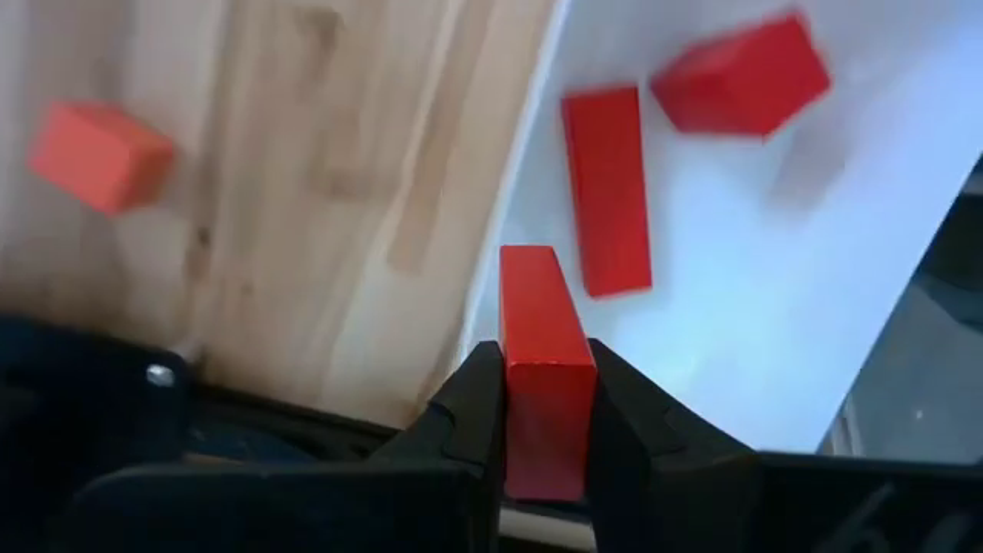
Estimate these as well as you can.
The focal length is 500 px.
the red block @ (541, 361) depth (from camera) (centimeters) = 8
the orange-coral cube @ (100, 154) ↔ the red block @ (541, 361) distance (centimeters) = 20
